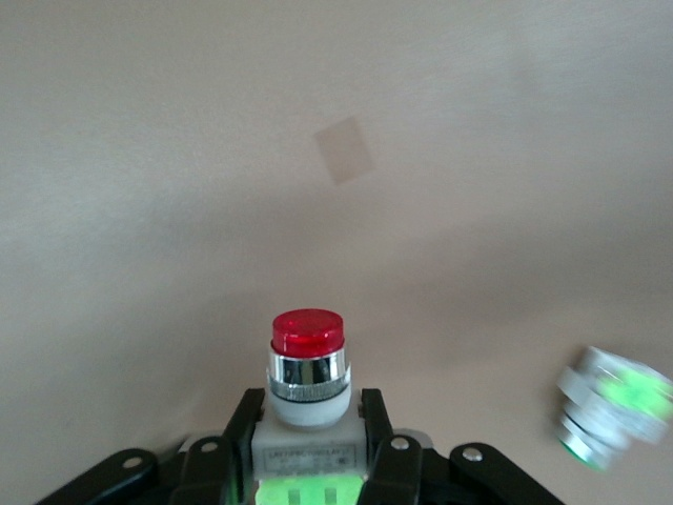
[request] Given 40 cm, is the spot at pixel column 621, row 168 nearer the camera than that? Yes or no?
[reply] yes
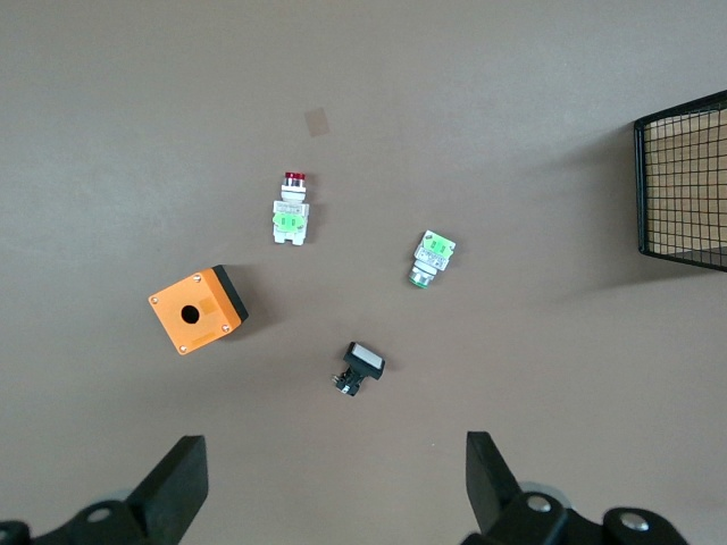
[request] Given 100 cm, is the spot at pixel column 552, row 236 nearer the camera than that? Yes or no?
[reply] yes
